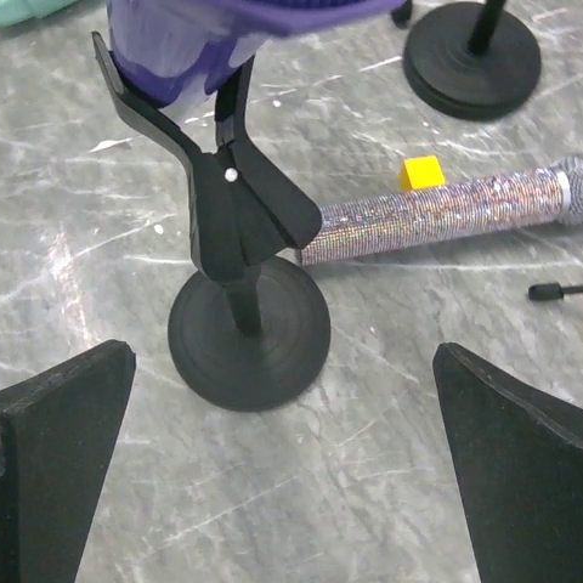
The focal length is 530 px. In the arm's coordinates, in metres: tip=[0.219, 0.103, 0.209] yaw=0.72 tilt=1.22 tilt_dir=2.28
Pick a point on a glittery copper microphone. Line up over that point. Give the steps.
Glittery copper microphone: at (560, 193)
Going straight down, the gripper lands at: (288, 427)
Gap right in the image ≈ 0.187 m
Gap up in the image ≈ 0.153 m
Image right, in the arm's axes = (cos(yaw), sin(yaw)) = (cos(0.72), sin(0.72)) = (0.752, 0.659)
Image up, in the arm's axes = (-sin(yaw), cos(yaw)) = (-0.659, 0.752)
Move = gap right · image right + gap up · image up = 0.187 · (0.752, 0.659) + 0.153 · (-0.659, 0.752) = (0.040, 0.238) m
New position = tip + move = (0.219, 0.103) + (0.040, 0.238) = (0.259, 0.341) m
Length of the move = √(0.040² + 0.238²) = 0.241 m
Lined up already (within 0.02 m)? 0.241 ≥ 0.02, so no
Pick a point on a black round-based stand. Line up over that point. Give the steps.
Black round-based stand: at (470, 72)
Going straight down, the gripper lands at: (288, 427)
Gap right in the image ≈ 0.146 m
Gap up in the image ≈ 0.279 m
Image right, in the arm's axes = (cos(yaw), sin(yaw)) = (cos(0.72), sin(0.72)) = (0.752, 0.659)
Image up, in the arm's axes = (-sin(yaw), cos(yaw)) = (-0.659, 0.752)
Move = gap right · image right + gap up · image up = 0.146 · (0.752, 0.659) + 0.279 · (-0.659, 0.752) = (-0.074, 0.306) m
New position = tip + move = (0.219, 0.103) + (-0.074, 0.306) = (0.145, 0.409) m
Length of the move = √((-0.074)² + 0.306²) = 0.315 m
Lined up already (within 0.02 m)? 0.315 ≥ 0.02, so no
